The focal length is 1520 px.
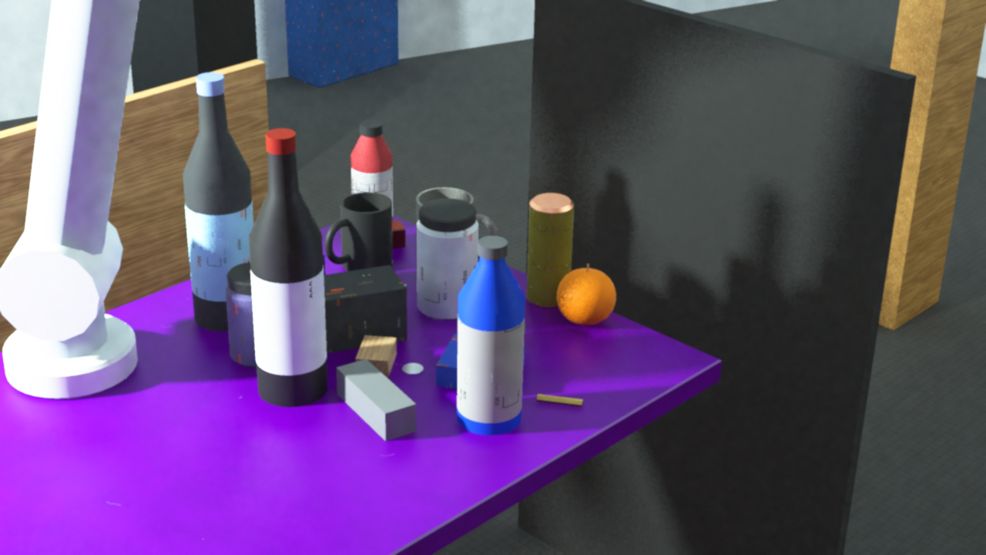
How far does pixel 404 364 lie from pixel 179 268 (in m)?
0.611

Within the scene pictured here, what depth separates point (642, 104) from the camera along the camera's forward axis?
2.148 metres

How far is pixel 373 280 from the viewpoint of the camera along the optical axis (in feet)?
5.780

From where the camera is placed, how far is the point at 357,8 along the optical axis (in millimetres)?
4611

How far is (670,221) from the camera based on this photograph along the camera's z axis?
2.182 m

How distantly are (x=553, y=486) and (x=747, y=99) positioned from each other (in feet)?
2.717

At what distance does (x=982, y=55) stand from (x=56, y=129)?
12.574ft

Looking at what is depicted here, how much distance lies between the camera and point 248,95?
220.1 centimetres

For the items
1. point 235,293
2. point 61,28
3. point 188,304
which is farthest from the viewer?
point 188,304

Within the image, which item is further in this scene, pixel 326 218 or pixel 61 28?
pixel 326 218

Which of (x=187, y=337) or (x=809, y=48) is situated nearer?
(x=187, y=337)

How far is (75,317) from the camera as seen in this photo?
5.296ft

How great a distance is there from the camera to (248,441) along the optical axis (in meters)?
1.584

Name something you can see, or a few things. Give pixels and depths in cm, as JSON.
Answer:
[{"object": "block", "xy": [378, 352], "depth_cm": 170.9}, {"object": "bottle", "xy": [215, 206], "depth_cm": 171.7}]

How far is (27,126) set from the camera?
1964 mm

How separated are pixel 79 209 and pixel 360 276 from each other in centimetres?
34.2

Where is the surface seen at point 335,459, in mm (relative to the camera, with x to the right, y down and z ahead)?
(-161, 186, 1556)

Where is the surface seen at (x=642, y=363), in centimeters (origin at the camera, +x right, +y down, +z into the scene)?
(17.0, 9.8, 174.2)
